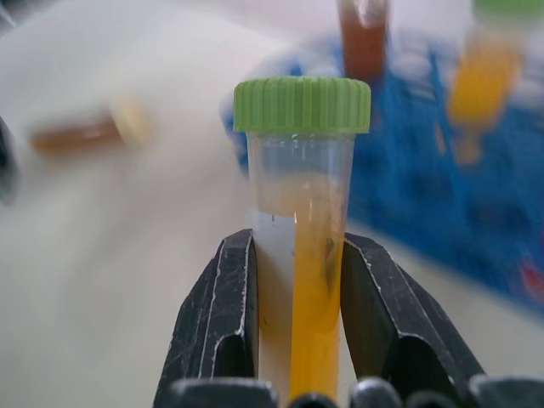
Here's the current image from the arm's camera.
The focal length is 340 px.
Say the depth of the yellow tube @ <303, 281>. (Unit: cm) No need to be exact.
8

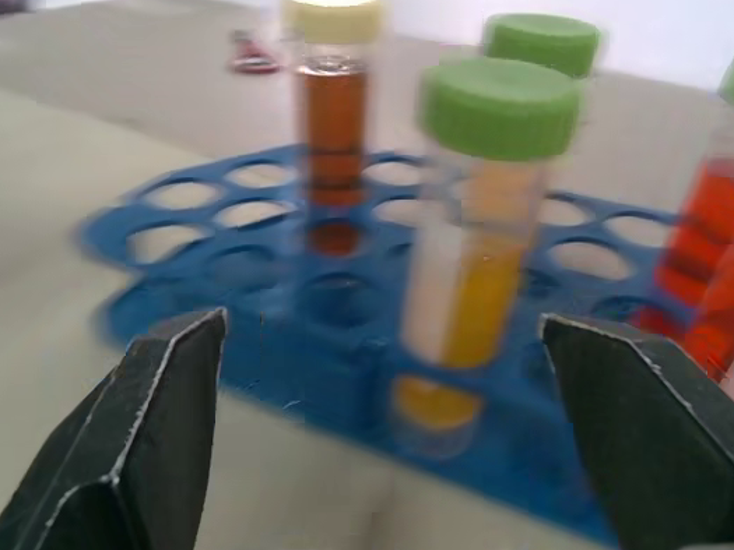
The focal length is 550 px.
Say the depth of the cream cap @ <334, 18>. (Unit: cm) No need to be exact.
17

